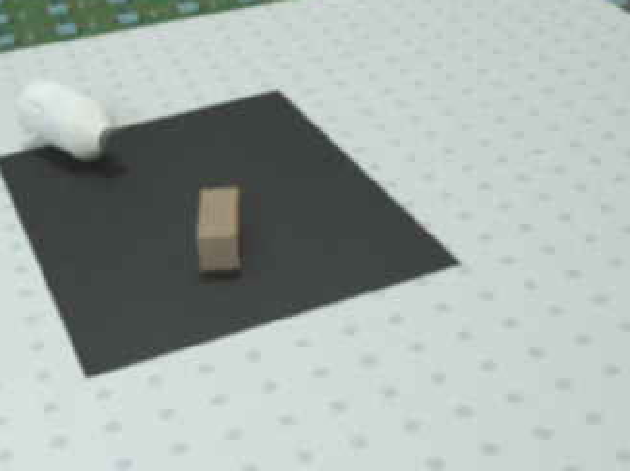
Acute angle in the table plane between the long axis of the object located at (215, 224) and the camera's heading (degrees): 1 degree
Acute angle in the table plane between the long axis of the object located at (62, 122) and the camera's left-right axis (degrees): 45 degrees
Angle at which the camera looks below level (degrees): 32 degrees
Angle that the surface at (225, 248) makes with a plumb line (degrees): 1 degree
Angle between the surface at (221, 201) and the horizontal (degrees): 0 degrees
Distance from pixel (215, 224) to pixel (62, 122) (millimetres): 285 mm
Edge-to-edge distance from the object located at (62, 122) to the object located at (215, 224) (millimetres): 163 mm
